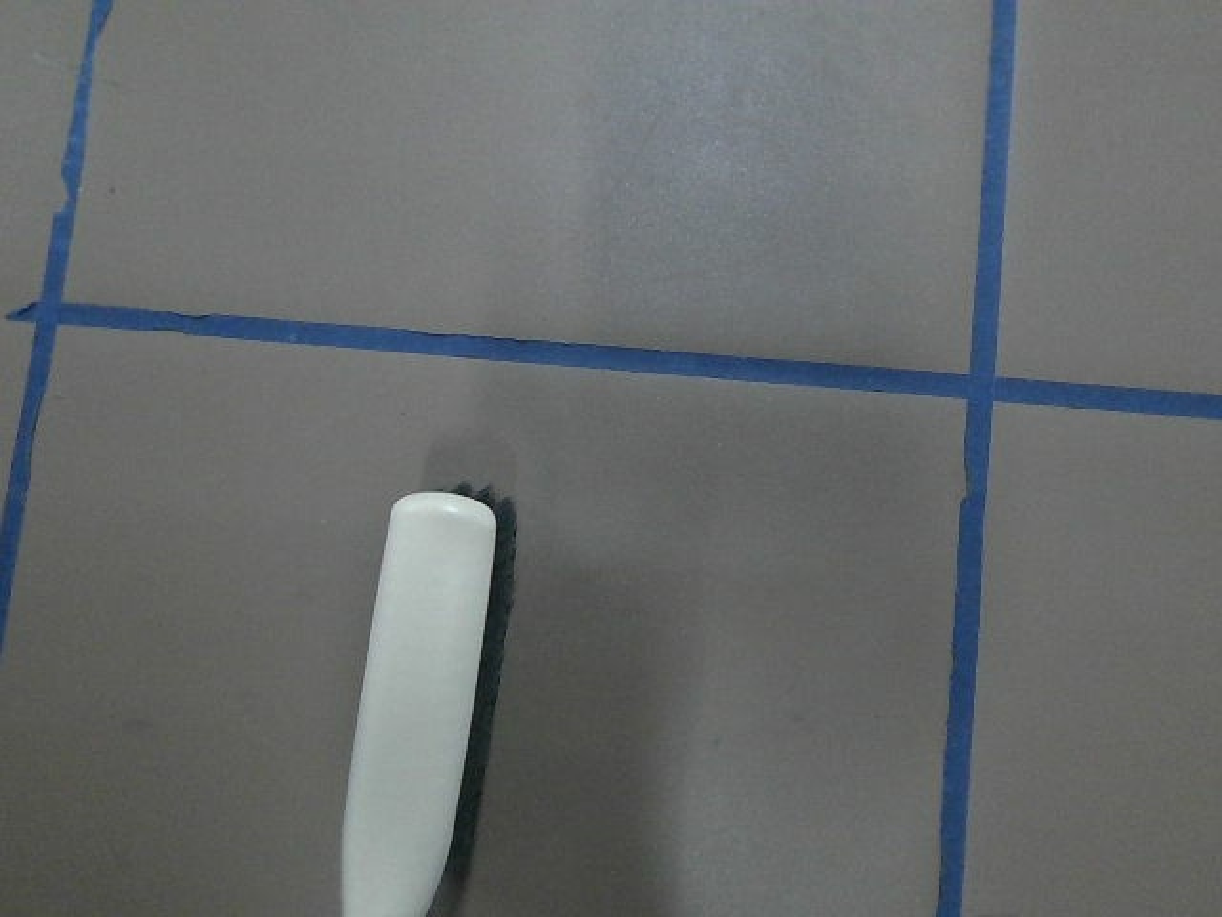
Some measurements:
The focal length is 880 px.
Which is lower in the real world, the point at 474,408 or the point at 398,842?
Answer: the point at 474,408
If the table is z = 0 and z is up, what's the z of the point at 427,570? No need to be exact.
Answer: 0.06m
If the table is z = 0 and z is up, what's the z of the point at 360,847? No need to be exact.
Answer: 0.06m
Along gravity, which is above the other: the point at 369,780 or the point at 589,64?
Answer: the point at 369,780
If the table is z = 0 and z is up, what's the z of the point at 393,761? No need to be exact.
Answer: 0.06m
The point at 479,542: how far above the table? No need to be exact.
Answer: 0.05m
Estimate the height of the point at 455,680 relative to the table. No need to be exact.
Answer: 0.05m
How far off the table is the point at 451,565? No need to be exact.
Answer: 0.06m
